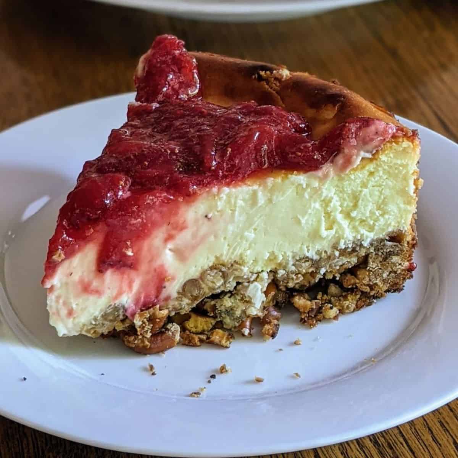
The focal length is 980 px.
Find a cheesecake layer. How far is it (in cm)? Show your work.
Location: (239, 241)
Opposite edges: (49, 307), (415, 178)
Size in the image = √((415 − 49)² + (307 − 178)²) = 388 px
True size ≈ 11.1 cm
Distance from the camera = focal length × true size ÷ size in the image = 980 × 11.1 ÷ 388 = 28.0 cm
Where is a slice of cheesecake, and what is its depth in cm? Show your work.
Location: (231, 205)
Opposite edges: (45, 263), (418, 150)
Size in the image = √((418 − 45)² + (263 − 150)²) = 390 px
True size ≈ 11.3 cm
Distance from the camera = focal length × true size ÷ size in the image = 980 × 11.3 ÷ 390 = 28.4 cm
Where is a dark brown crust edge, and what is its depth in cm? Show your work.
Location: (283, 92)
Opposite edges: (199, 70), (409, 131)
Size in the image = √((409 − 199)² + (131 − 70)²) = 219 px
True size ≈ 6.9 cm
Distance from the camera = focal length × true size ÷ size in the image = 980 × 6.9 ÷ 219 = 30.9 cm
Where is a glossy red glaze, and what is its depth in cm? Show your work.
Location: (185, 156)
Opposite edges: (62, 208), (391, 126)
Size in the image = √((391 − 62)² + (208 − 126)²) = 339 px
True size ≈ 9.6 cm
Distance from the camera = focal length × true size ÷ size in the image = 980 × 9.6 ÷ 339 = 27.8 cm
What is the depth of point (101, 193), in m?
0.269
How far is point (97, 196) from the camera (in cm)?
26.9
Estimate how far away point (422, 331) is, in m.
0.276
